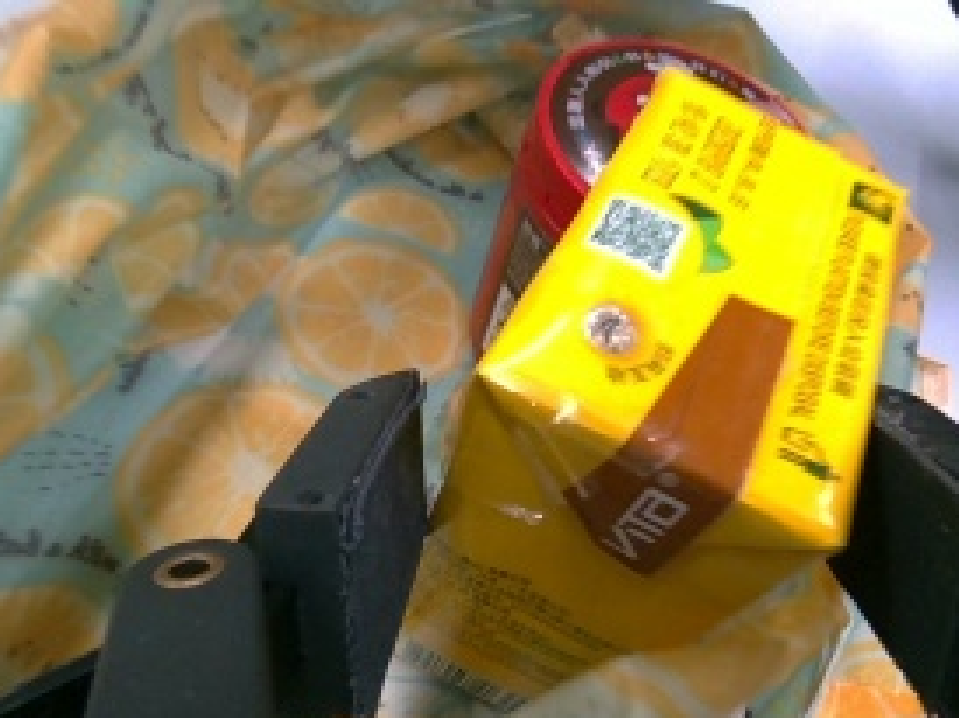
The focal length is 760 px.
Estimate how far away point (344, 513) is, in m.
0.072
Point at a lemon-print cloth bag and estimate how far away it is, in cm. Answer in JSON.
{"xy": [152, 225], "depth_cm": 13.9}
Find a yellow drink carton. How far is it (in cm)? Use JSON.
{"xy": [645, 495], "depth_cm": 8.0}
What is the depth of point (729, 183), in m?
0.098
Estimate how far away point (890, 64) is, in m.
0.331
